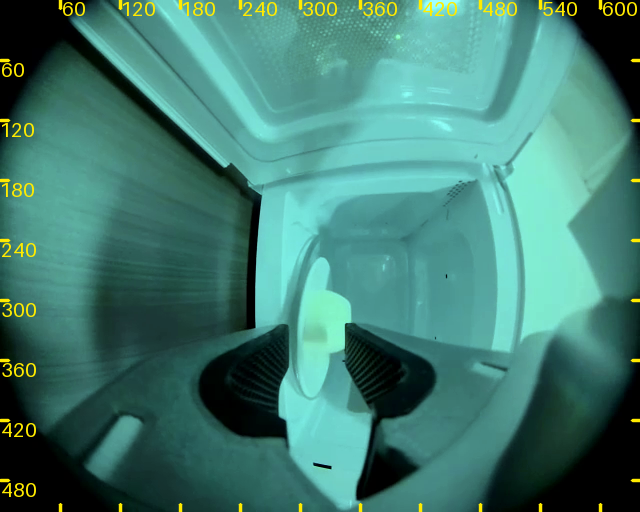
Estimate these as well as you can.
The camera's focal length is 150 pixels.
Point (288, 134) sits 8.5 centimetres from the camera.
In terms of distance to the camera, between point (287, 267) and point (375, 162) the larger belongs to point (287, 267).
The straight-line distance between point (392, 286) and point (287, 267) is 28.6 centimetres.
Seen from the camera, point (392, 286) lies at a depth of 33.1 centimetres.
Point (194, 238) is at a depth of 9.3 centimetres.
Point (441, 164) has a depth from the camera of 8.8 centimetres.
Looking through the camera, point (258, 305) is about 12.9 centimetres away.
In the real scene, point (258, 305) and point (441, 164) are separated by 19.6 centimetres, point to point.
